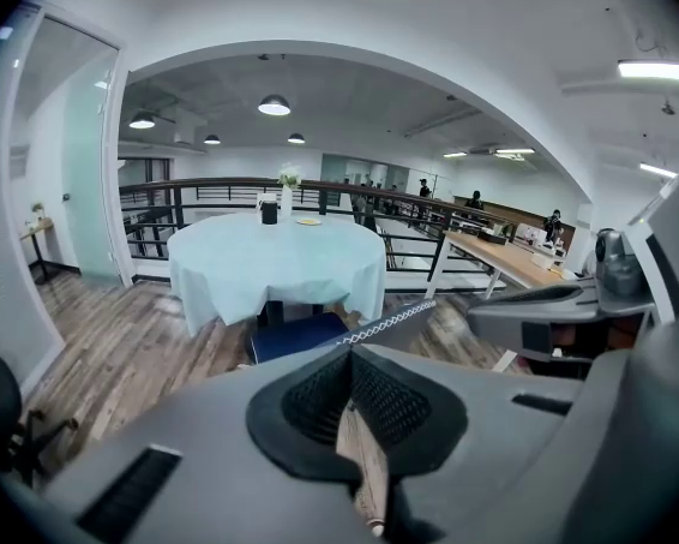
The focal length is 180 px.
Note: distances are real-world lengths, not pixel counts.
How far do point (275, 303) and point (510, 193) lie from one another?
703.2 centimetres

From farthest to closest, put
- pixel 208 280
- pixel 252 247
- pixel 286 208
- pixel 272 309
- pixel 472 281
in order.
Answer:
pixel 472 281 > pixel 286 208 > pixel 272 309 > pixel 252 247 > pixel 208 280

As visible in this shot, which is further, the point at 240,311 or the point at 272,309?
the point at 272,309

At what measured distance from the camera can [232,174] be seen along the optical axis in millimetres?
4673

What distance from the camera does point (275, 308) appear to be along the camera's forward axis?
76.8 centimetres

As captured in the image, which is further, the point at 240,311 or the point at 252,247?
the point at 252,247

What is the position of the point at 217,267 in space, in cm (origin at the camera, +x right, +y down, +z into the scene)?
(-33.2, -0.9, 44.8)

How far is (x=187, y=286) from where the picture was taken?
454 millimetres

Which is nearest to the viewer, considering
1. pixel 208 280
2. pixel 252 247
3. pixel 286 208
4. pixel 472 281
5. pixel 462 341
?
pixel 208 280

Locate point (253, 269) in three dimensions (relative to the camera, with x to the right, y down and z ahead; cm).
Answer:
(-22.8, -0.5, 46.1)

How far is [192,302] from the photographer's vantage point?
1.546 feet

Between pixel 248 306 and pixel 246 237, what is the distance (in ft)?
1.204

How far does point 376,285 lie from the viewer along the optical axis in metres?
0.653

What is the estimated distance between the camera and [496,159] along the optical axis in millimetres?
4241

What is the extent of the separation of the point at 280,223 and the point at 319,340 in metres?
0.610

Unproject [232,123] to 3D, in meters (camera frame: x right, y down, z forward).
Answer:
(-3.191, -4.235, 3.874)

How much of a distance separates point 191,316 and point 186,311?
22mm

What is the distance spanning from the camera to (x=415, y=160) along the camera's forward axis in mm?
5587

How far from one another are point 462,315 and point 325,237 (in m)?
1.630

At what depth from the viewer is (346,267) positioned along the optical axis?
543 millimetres

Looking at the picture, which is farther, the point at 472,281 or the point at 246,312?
the point at 472,281

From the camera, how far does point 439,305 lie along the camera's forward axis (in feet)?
5.606

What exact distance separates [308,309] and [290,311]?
0.147m
